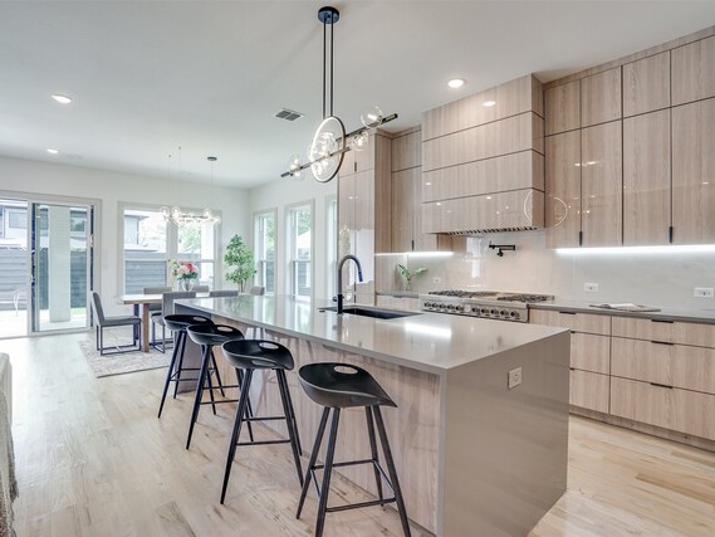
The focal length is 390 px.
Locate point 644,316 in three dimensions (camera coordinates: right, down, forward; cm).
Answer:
(207, 34, 288)

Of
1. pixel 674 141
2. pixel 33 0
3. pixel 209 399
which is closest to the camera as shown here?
pixel 33 0

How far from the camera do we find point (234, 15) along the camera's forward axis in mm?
2674

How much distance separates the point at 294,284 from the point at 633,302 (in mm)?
5566

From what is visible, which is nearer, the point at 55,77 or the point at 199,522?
the point at 199,522

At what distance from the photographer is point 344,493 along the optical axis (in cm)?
212

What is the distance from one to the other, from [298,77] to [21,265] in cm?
616

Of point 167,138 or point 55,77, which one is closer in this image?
point 55,77

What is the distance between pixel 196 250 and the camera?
8.19 metres

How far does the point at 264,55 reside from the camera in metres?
3.19

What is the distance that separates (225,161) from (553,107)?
4918mm

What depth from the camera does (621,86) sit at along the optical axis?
10.7ft

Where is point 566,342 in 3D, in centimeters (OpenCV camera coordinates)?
(111, 39, 210)

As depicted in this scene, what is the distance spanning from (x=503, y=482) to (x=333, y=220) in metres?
5.41

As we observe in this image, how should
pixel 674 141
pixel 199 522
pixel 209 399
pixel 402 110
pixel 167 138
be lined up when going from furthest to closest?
pixel 167 138, pixel 402 110, pixel 209 399, pixel 674 141, pixel 199 522

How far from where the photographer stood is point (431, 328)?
214 centimetres

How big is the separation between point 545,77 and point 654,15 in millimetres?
931

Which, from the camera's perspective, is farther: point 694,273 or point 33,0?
point 694,273

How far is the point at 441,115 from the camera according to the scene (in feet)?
13.9

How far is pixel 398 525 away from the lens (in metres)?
1.89

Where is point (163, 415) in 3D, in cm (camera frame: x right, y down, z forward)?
(-157, 119, 316)

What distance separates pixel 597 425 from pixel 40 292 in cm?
798

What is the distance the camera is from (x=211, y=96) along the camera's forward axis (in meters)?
3.95
